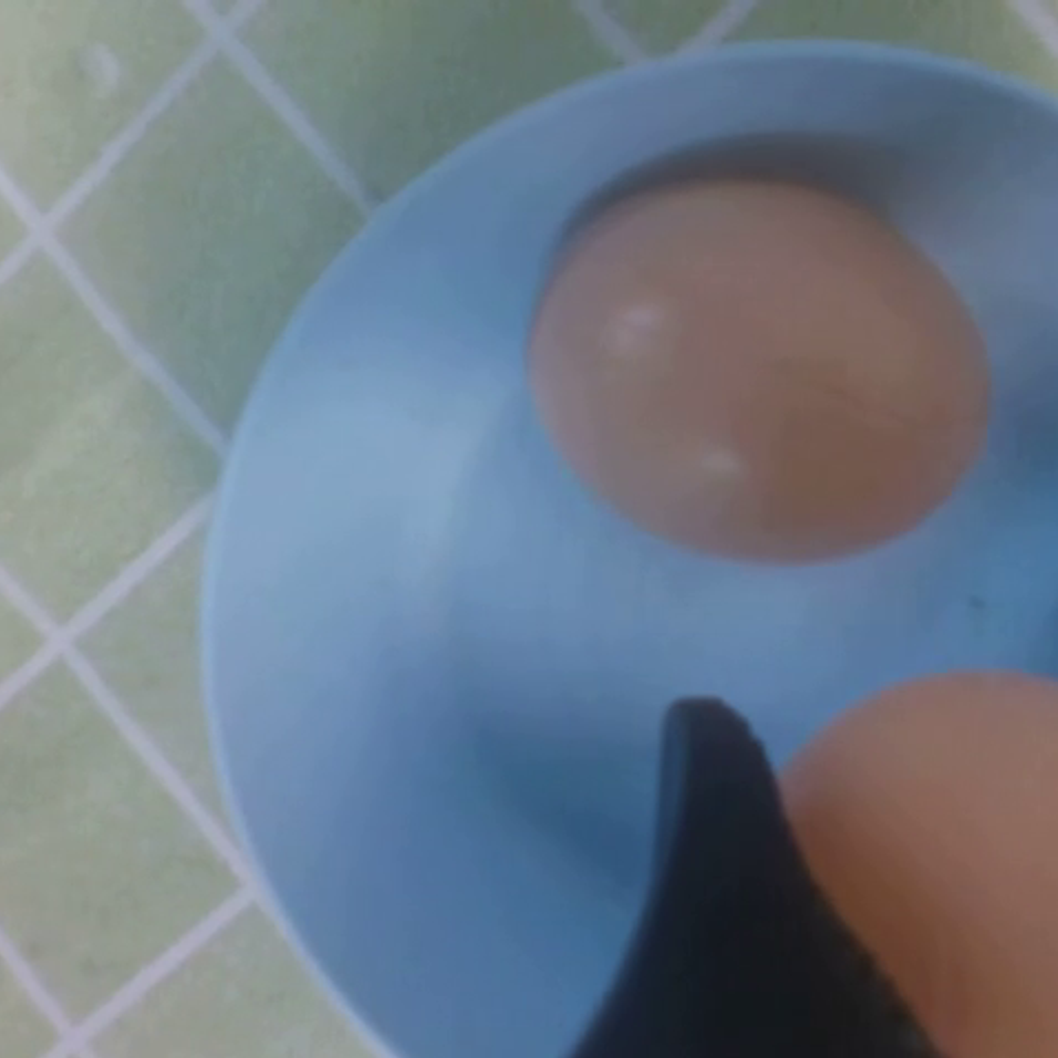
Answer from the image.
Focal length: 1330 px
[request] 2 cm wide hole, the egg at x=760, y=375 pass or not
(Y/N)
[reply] N
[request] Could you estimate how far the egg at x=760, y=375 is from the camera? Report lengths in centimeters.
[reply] Roughly 14.5 cm from the viewpoint.
